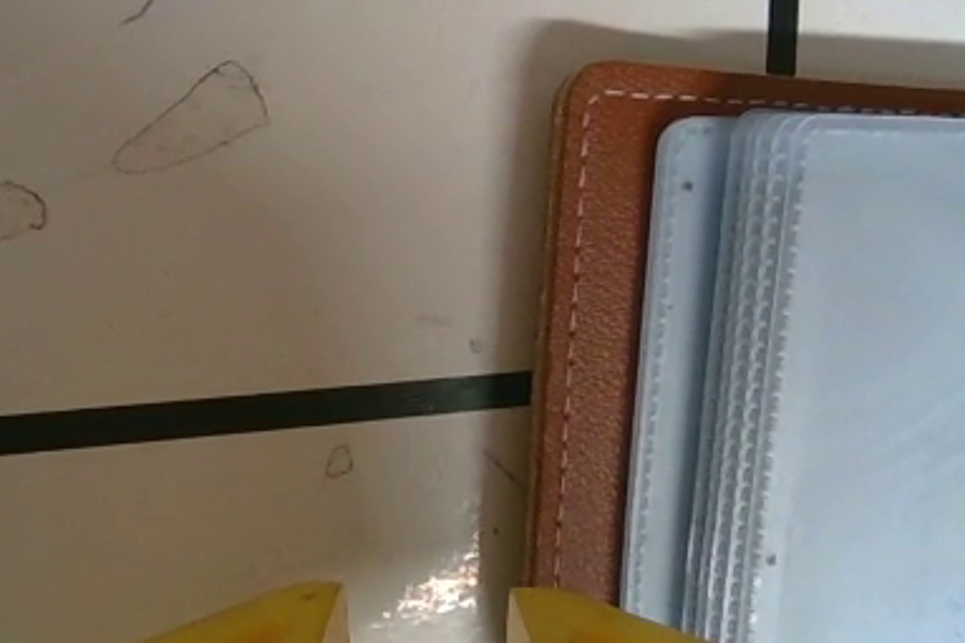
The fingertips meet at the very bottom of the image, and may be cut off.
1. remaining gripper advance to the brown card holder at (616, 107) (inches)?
1.1 inches
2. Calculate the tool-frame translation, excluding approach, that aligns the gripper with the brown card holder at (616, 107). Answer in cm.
right 1.9 centimetres, then up 4.2 centimetres
